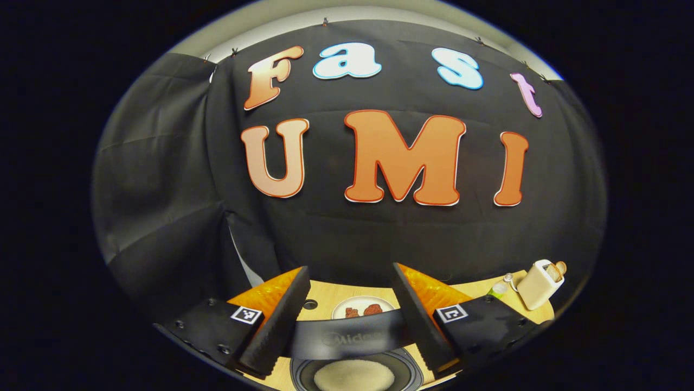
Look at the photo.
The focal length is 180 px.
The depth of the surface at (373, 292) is 0.569 m.
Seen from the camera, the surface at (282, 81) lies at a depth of 0.487 m.
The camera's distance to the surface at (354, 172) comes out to 0.524 m.
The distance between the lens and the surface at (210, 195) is 0.650 m.
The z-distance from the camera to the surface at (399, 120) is 0.444 m.
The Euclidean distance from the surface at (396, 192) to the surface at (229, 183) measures 0.750 m.
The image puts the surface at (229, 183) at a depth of 0.705 m.
